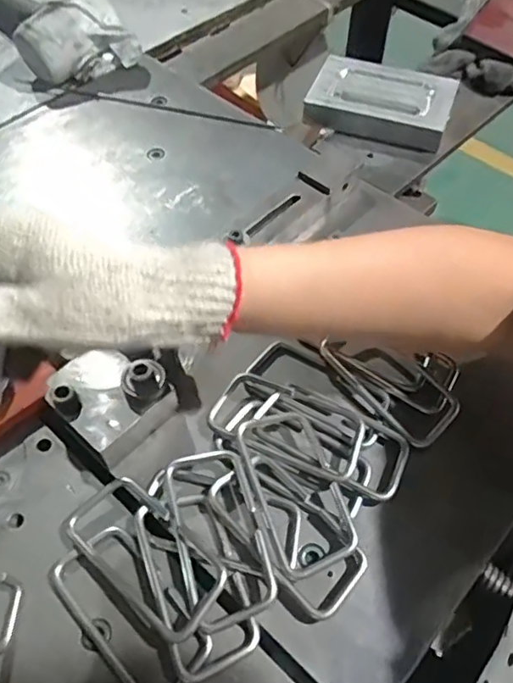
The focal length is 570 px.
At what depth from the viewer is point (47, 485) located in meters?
0.37

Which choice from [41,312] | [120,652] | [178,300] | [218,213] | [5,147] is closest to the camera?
[41,312]

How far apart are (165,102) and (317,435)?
0.42 meters

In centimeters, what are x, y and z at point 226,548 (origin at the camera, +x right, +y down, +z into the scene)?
(-1.9, 13.0, 35.1)

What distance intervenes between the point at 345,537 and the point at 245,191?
32.1cm

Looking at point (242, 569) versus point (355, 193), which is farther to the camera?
point (355, 193)

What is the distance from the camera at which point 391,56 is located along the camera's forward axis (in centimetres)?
106.0

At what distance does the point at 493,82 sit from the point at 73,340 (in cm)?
57.7

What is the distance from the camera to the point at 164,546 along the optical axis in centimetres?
34.8

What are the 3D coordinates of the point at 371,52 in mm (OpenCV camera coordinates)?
(214, -534, 1063)

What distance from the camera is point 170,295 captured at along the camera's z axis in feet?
0.89

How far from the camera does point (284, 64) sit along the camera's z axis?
91.5 centimetres

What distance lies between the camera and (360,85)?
600mm

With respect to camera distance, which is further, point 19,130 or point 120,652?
point 19,130

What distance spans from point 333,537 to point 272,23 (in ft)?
2.59

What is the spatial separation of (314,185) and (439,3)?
1.750ft

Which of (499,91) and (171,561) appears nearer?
(171,561)

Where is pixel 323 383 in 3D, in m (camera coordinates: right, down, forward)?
(0.050, 0.031, 0.417)

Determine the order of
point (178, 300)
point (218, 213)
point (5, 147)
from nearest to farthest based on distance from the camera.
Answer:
1. point (178, 300)
2. point (218, 213)
3. point (5, 147)

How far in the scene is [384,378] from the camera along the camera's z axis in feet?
1.35

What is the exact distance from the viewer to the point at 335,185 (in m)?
0.51

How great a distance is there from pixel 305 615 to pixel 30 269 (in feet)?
0.80

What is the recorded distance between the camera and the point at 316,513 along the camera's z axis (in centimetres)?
35.8
